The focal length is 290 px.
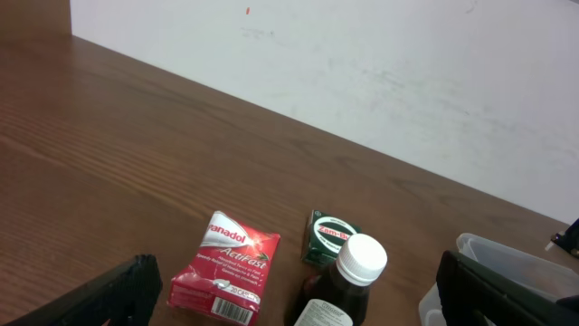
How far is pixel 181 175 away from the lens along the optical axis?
14.60 inches

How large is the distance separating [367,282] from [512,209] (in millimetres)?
585

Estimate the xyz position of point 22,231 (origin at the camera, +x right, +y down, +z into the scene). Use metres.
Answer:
(-0.229, 0.057, 0.247)

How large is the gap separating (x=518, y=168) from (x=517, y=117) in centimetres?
11.6

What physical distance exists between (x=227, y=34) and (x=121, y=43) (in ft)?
0.79

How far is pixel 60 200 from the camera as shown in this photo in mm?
283

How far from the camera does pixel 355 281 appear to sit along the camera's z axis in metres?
0.19

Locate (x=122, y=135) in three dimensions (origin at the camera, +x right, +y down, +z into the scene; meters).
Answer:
(-0.231, -0.039, 0.400)

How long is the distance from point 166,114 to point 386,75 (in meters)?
0.41

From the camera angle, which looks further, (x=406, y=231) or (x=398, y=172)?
(x=398, y=172)

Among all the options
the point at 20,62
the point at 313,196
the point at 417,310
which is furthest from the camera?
the point at 20,62

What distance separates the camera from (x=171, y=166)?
1.242 ft

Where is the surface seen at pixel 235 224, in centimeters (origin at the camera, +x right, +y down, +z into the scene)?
(-5.4, 5.8, 28.1)

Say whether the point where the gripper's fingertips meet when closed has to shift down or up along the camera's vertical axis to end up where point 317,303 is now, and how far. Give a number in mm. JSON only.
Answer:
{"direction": "down", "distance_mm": 68}

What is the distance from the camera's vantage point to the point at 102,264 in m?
0.24

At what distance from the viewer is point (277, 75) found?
1.958 ft

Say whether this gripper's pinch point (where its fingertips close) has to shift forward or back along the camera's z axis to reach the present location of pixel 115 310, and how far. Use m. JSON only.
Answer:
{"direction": "back", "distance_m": 0.020}

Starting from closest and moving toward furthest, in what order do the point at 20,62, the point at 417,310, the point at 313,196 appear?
the point at 417,310 < the point at 313,196 < the point at 20,62

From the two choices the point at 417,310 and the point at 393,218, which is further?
the point at 393,218

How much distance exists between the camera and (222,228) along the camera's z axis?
270mm

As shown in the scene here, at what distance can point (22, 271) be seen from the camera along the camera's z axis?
8.74 inches

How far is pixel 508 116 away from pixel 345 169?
34.0 centimetres

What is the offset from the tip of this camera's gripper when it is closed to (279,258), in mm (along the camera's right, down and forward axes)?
(-12, 67, 216)

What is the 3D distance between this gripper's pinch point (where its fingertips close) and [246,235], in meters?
0.19

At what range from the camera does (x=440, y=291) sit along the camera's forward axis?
9.4cm

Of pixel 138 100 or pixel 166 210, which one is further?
pixel 138 100

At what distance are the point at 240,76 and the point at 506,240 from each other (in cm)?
57.9
